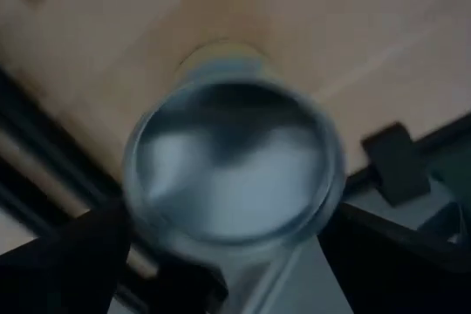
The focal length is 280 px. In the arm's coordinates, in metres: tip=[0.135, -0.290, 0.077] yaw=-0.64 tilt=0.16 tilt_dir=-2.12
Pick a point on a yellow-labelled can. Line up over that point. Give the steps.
Yellow-labelled can: pixel (232, 166)
Where the gripper would land: (228, 209)
Error right in the picture ≈ -0.001 m
Error up in the picture ≈ 0.025 m
Picture right, in the arm's axes = (cos(yaw), sin(yaw)) = (cos(-0.64), sin(-0.64)) = (0.802, -0.597)
Picture up, in the arm's axes = (-sin(yaw), cos(yaw)) = (0.597, 0.802)
Move = error right · picture right + error up · picture up = -0.001 · (0.802, -0.597) + 0.025 · (0.597, 0.802) = (0.014, 0.021) m
Target = tip + move = (0.135, -0.290) + (0.014, 0.021) = (0.149, -0.269) m
Length of the move = √(0.014² + 0.021²) = 0.025 m
Lined up to begin with (within 0.02 m)? 0.025 ≥ 0.02, so no
